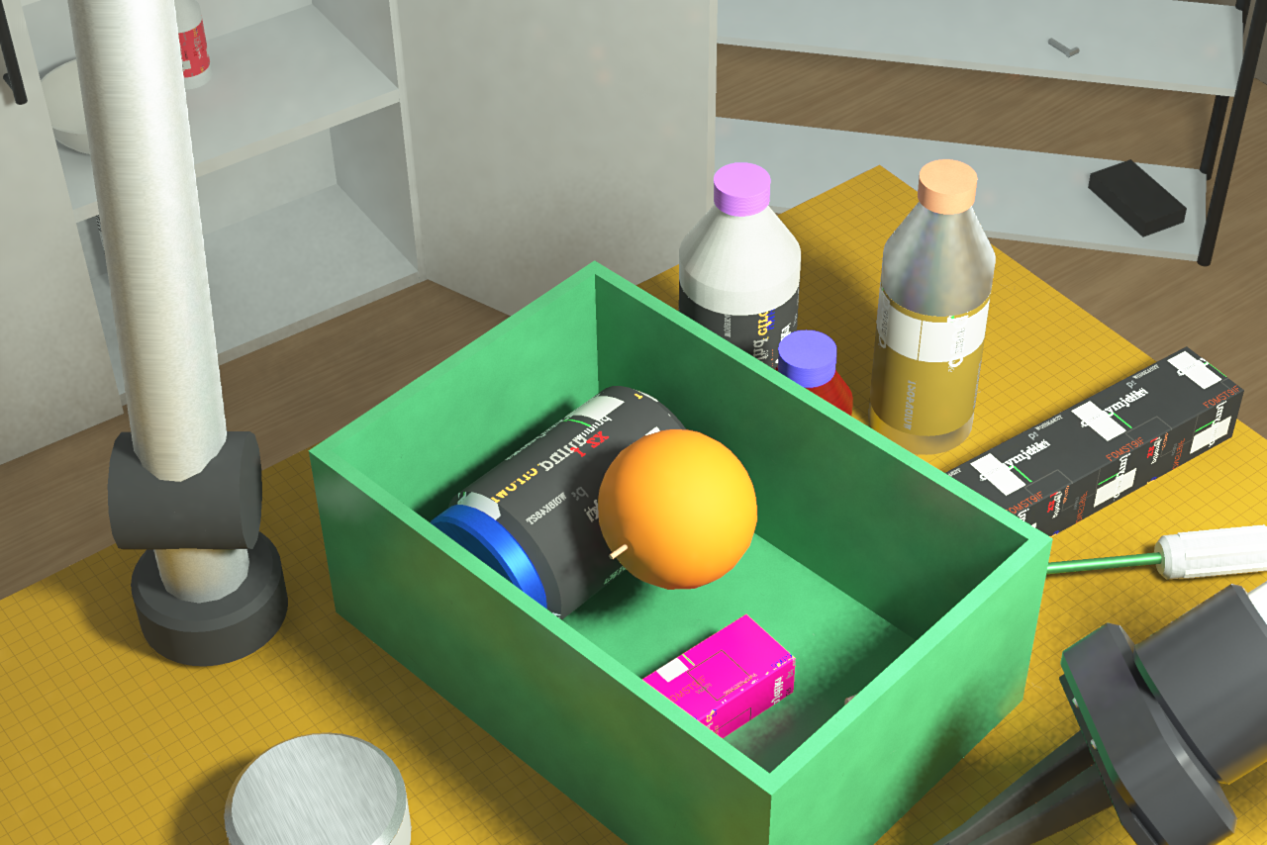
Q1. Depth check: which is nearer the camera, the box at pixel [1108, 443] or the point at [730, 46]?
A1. the box at pixel [1108, 443]

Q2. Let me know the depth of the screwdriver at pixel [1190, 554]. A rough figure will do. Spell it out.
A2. one hundred ten centimetres

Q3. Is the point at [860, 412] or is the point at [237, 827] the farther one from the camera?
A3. the point at [860, 412]

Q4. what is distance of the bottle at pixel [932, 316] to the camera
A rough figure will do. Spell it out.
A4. one hundred eleven centimetres

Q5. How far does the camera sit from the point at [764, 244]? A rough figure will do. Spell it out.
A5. one hundred eleven centimetres

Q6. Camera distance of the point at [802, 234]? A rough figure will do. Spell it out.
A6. one hundred thirty-three centimetres

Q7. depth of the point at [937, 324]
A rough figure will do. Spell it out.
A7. one hundred twelve centimetres

